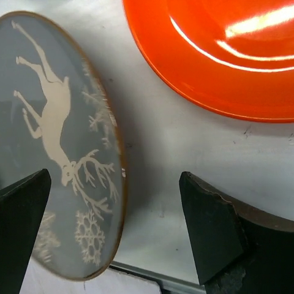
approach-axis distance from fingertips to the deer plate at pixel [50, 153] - 4.5 centimetres
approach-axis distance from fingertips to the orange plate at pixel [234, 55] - 2.6 centimetres
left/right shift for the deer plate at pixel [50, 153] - 5.7 centimetres to the left
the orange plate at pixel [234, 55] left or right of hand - right
